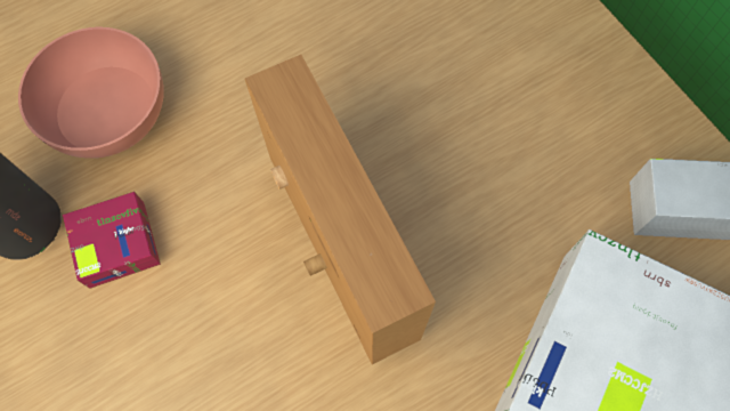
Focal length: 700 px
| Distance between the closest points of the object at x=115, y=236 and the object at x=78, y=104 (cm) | 4.0 centimeters |
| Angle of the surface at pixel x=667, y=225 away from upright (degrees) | 0 deg |
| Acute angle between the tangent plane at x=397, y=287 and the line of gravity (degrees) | 90 deg |
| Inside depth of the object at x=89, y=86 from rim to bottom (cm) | 4.0 centimeters |
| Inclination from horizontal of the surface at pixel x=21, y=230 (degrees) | 90 deg |
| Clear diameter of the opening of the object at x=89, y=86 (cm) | 11.9 centimeters |
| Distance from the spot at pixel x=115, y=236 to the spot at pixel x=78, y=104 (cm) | 15.0 centimeters |
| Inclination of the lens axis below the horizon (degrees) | 69 deg |
